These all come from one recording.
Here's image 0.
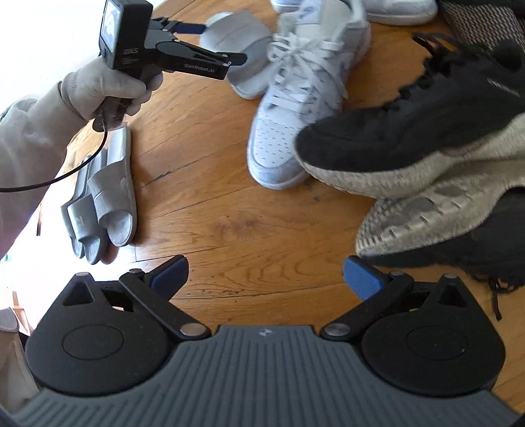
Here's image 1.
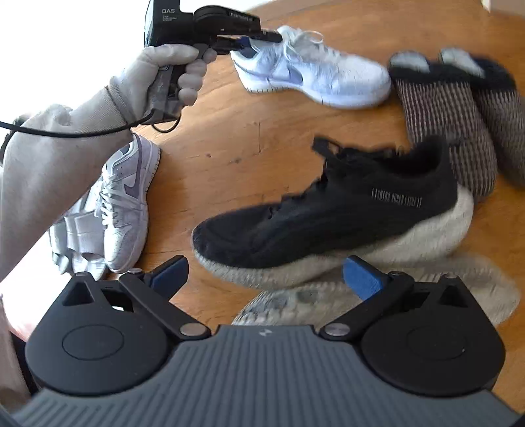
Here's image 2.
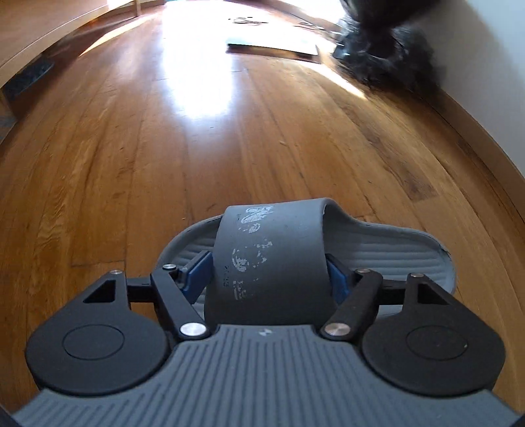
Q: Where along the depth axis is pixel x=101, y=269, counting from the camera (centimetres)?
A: 16.4
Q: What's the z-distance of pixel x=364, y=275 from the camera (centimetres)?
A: 9.2
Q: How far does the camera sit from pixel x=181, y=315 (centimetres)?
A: 6.4
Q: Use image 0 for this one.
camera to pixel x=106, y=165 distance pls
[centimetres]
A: 38.6
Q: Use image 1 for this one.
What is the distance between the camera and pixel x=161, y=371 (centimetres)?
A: 4.2
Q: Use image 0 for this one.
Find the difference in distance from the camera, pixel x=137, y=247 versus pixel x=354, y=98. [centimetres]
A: 9.8
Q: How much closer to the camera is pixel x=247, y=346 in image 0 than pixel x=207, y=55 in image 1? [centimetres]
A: 17.3
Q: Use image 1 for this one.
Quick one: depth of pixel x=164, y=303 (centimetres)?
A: 7.0
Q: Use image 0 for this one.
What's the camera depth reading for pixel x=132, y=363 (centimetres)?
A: 4.2
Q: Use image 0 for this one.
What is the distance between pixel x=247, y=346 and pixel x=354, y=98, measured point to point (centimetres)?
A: 24.9
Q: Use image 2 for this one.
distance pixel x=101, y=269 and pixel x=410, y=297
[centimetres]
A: 21.0
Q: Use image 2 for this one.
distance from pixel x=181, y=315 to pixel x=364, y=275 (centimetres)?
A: 7.0
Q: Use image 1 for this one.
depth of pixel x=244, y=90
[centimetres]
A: 37.0
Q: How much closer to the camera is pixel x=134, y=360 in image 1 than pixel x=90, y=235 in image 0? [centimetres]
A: 33.7
